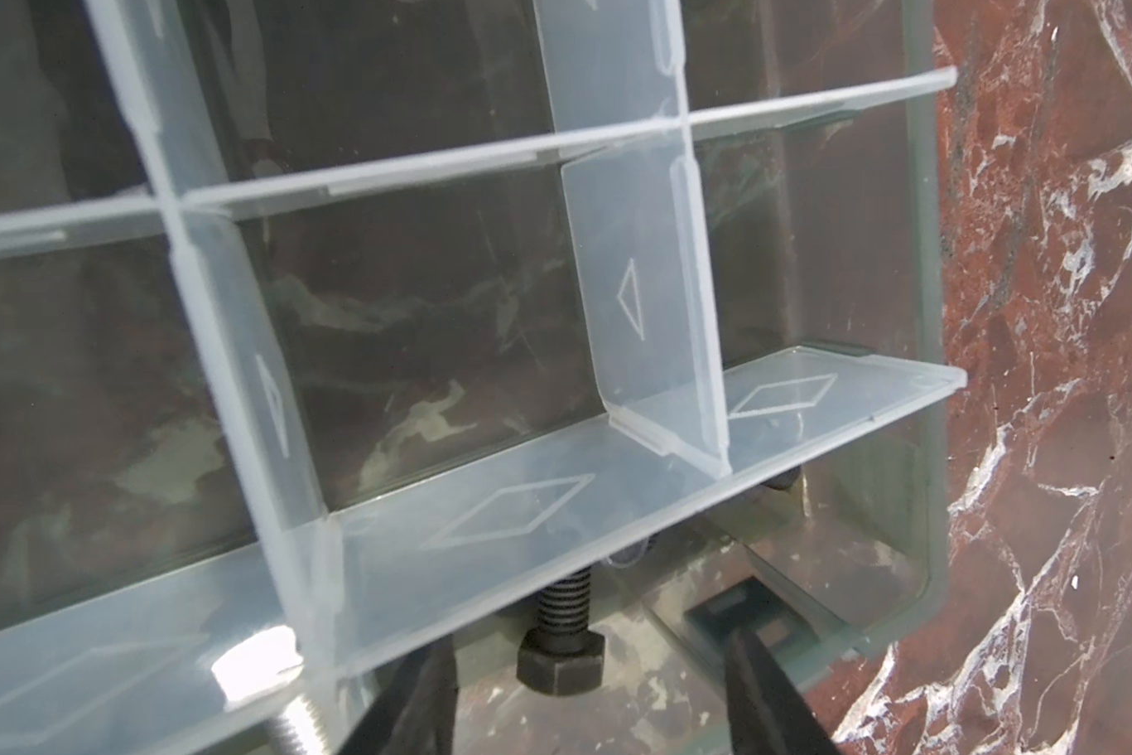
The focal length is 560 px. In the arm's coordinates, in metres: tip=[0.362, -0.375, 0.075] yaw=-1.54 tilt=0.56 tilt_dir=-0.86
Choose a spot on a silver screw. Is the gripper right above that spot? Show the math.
Silver screw: pixel (301, 731)
Going straight down, the gripper lands at: (491, 527)
Gap right in the image: about -0.046 m
Gap up in the image: about -0.026 m
Image right, in the arm's axes = (cos(yaw), sin(yaw)) = (cos(-1.54), sin(-1.54)) = (0.031, -1.000)
Image up, in the arm's axes = (-sin(yaw), cos(yaw)) = (1.000, 0.031)
Move = gap right * image right + gap up * image up = -0.046 * (0.031, -1.000) + (-0.026) * (1.000, 0.031) = (-0.027, 0.045) m
Goal = tip + move = (0.362, -0.375) + (-0.027, 0.045) = (0.335, -0.330) m
Length of the move = sqrt((-0.027)^2 + 0.045^2) = 0.052 m
Lined up (within 0.02 m)? 0.052 >= 0.02, so no
